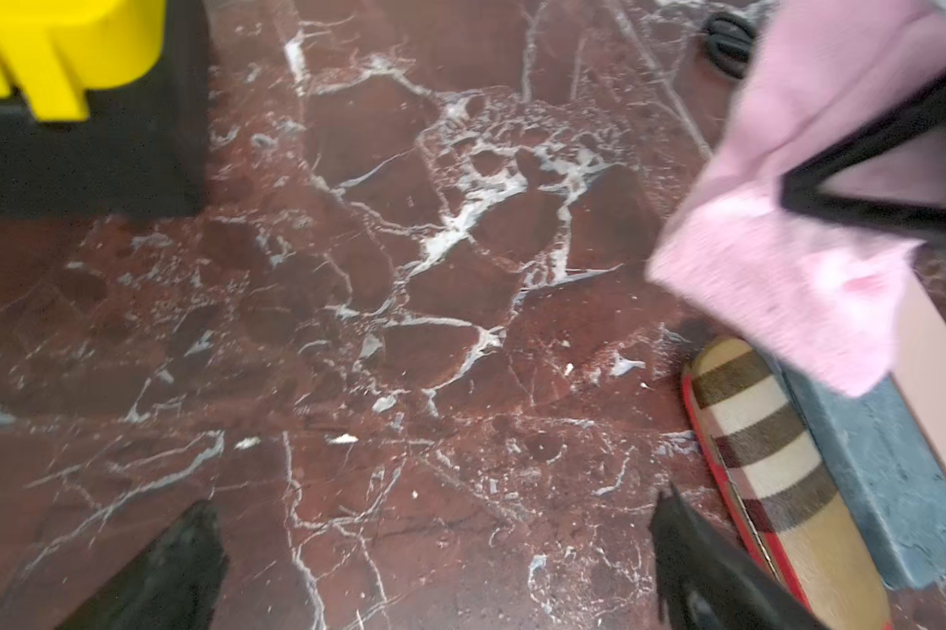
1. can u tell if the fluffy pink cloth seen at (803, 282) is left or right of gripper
Right
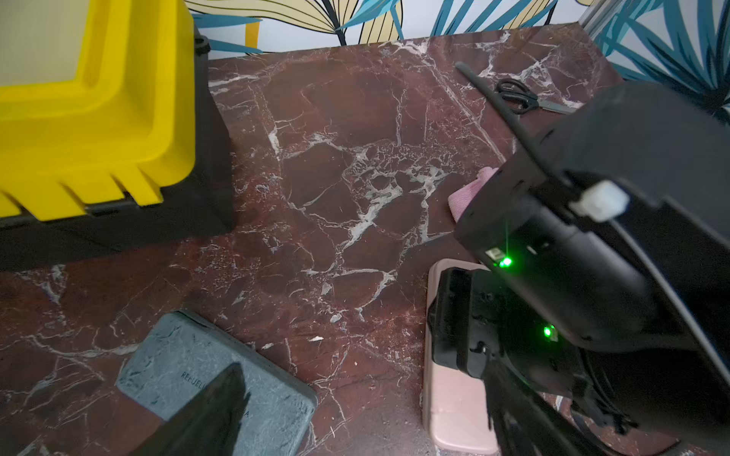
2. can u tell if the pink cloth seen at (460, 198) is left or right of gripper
Right
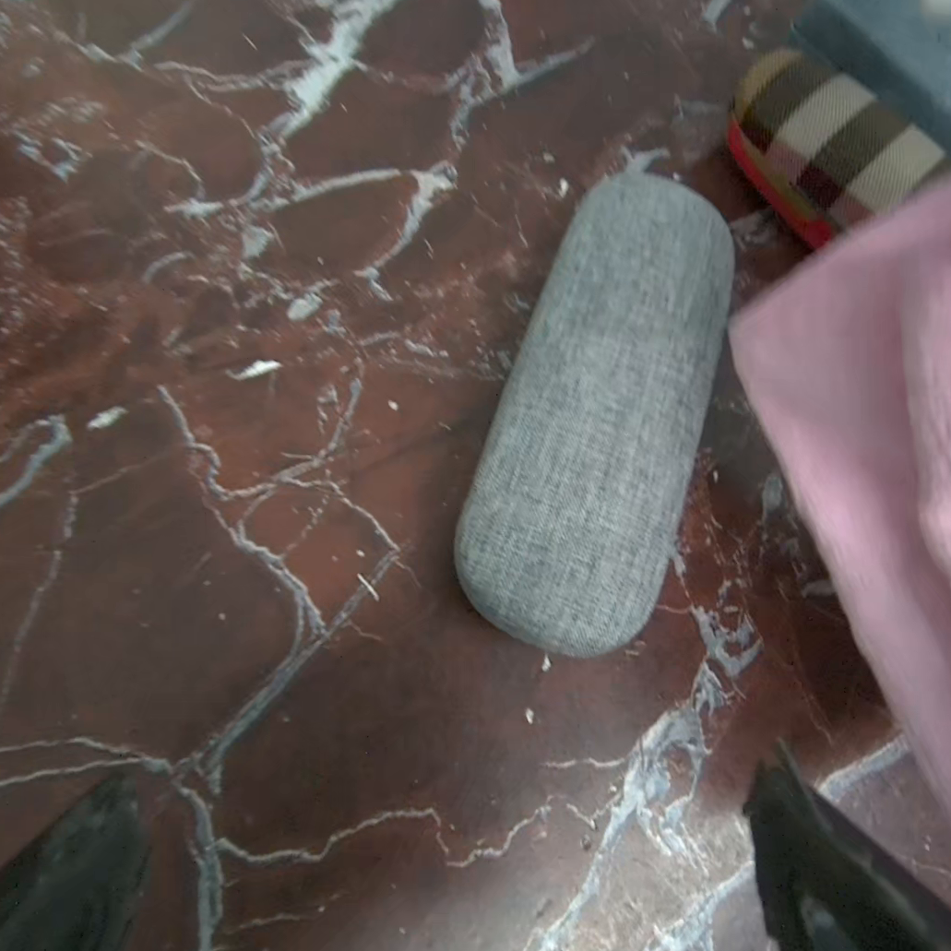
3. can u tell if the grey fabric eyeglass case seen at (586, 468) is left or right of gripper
Right
